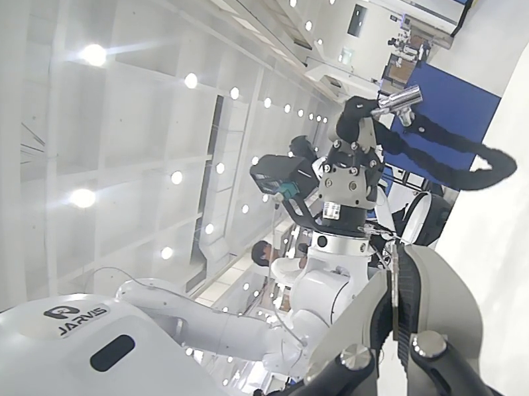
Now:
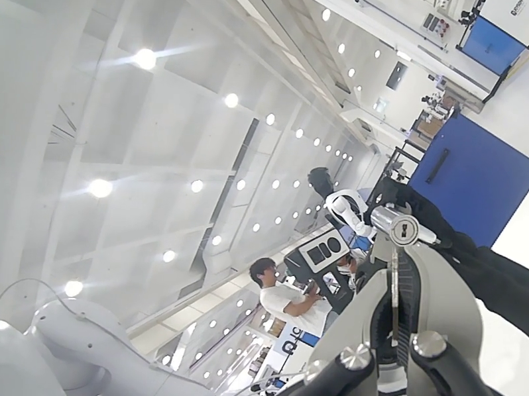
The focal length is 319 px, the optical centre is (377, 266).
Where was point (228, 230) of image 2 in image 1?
[218, 217]
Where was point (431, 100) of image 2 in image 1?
[398, 42]
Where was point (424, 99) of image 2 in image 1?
[390, 42]
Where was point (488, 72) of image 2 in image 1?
[452, 2]
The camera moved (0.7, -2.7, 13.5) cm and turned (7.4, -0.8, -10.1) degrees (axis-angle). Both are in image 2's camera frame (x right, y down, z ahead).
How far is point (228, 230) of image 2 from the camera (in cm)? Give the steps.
Same point in image 1: (218, 217)
Lens distortion: small
Without the rotation = (218, 217) rotated by (-7.4, 0.8, 10.1) degrees = (233, 233)
Disparity in x = 233 − 228 = 5 px, too small to triangulate
Depth by eye ≈ 551.9 cm
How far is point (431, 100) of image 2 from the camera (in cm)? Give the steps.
Same point in image 1: (398, 42)
Lens distortion: small
Without the rotation = (398, 42) rotated by (-7.4, 0.8, 10.1) degrees = (433, 105)
Disparity in y = 105 − 100 = 5 px, too small to triangulate
Depth by eye ≈ 560.8 cm
